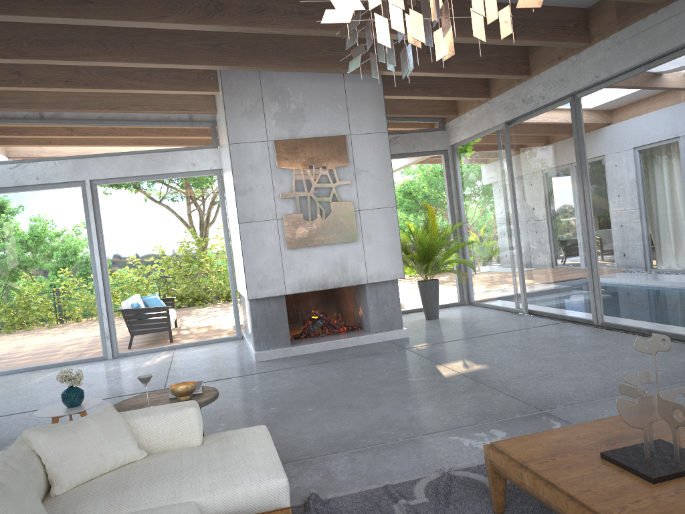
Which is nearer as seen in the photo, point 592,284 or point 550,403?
point 550,403

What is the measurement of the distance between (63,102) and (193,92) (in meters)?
2.05

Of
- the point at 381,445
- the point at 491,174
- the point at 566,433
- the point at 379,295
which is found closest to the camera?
the point at 566,433

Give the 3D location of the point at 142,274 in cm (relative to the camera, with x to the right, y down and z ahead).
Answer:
(-305, 27, 902)

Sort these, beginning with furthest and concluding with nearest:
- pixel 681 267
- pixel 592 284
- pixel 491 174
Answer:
1. pixel 491 174
2. pixel 592 284
3. pixel 681 267

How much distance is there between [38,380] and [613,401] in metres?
6.93

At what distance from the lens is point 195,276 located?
9201 mm

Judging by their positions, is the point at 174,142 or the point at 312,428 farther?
the point at 174,142

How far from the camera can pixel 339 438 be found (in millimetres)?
4131

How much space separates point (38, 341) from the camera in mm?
8684

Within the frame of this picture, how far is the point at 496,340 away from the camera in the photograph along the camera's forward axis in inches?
271

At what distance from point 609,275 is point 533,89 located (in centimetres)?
253

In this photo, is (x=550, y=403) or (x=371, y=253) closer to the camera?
(x=550, y=403)

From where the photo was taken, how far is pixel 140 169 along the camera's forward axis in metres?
8.95

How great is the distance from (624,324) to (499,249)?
263 cm

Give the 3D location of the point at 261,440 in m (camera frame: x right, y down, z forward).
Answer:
(-0.46, 1.05, 3.39)

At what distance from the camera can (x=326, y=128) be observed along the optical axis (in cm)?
749

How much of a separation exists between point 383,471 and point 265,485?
917 mm

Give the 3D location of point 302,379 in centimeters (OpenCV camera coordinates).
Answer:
(-41, 125, 607)

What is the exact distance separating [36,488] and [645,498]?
2.60 m

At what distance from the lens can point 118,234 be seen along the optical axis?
8935 mm

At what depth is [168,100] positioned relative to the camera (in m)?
8.55

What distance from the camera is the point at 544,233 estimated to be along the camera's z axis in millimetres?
7916
